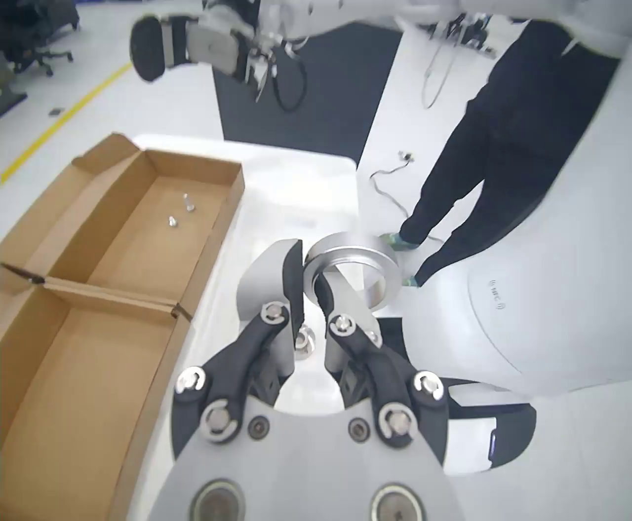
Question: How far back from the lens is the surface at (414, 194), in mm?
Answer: 1757 millimetres.

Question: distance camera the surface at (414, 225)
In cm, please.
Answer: 117.7 centimetres.

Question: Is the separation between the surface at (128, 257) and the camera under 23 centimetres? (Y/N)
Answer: N.

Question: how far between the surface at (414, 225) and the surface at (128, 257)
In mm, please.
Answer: 1164 millimetres.

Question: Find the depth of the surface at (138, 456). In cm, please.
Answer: 26.4 centimetres.

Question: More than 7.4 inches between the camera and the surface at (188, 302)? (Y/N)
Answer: Y.

